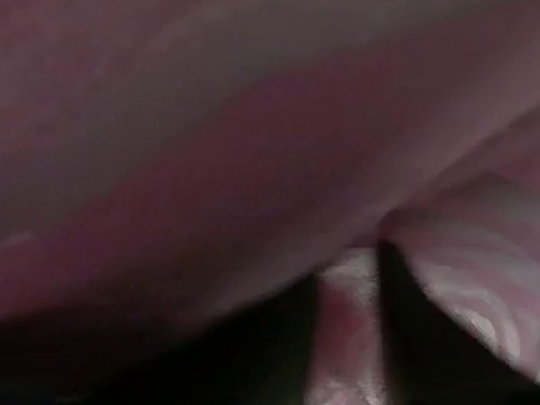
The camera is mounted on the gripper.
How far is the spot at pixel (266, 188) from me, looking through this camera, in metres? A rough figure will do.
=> Roughly 0.13 m from the viewpoint.
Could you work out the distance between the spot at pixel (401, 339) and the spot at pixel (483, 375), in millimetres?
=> It comes to 15 mm.
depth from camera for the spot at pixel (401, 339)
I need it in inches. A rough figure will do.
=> Roughly 4 in.
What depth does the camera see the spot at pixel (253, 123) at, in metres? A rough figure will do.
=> The spot at pixel (253, 123) sits about 0.12 m away.
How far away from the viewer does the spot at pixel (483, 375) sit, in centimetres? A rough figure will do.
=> The spot at pixel (483, 375) sits about 8 cm away.
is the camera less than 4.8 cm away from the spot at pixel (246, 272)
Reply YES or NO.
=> NO
